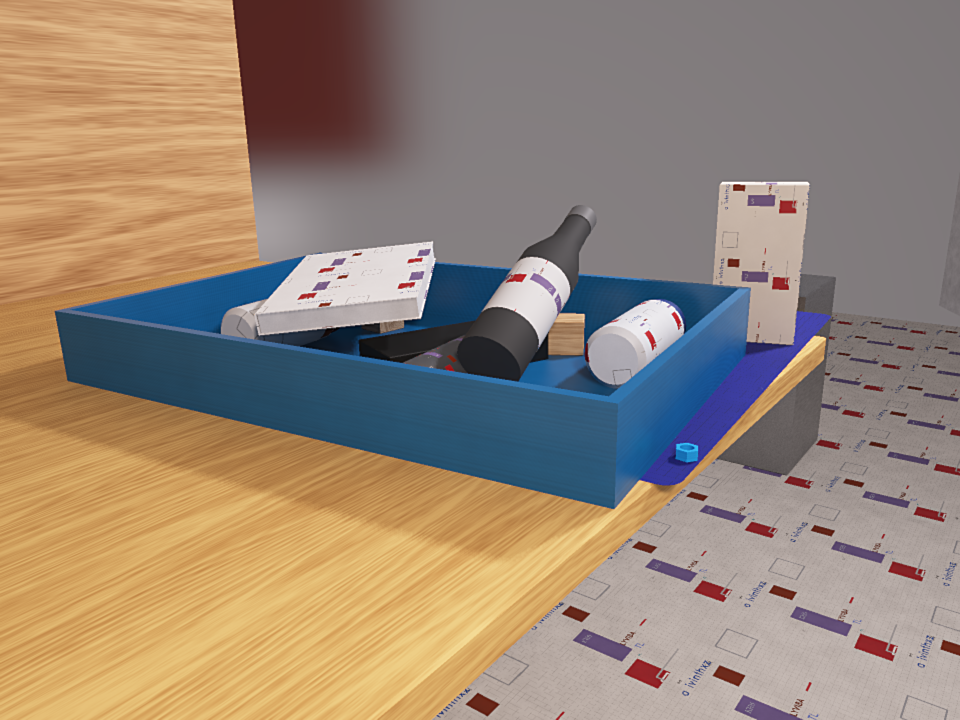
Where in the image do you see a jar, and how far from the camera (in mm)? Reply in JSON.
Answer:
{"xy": [633, 341], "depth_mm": 711}

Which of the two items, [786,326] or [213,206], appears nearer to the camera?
[786,326]

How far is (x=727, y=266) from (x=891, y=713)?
4.085ft

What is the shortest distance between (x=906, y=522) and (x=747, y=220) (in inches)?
75.20

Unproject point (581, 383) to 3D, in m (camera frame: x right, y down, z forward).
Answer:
(0.099, 0.023, 0.754)

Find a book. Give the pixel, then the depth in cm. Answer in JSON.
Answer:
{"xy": [350, 289], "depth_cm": 80.6}

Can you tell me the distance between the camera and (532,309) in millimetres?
670

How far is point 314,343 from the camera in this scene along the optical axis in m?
0.914

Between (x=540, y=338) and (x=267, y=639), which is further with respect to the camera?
(x=540, y=338)

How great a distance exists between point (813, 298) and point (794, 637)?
3.882 feet

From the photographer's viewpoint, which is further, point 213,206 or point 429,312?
point 213,206

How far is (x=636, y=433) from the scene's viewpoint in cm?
53.5

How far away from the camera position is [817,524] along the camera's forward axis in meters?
2.347

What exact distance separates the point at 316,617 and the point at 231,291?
642 mm

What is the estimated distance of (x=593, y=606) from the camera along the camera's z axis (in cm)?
197.3

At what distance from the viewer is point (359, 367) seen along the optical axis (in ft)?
1.952

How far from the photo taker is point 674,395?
1.997ft

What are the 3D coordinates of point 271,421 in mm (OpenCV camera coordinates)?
(-179, 53, 662)

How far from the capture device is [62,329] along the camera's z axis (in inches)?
30.88
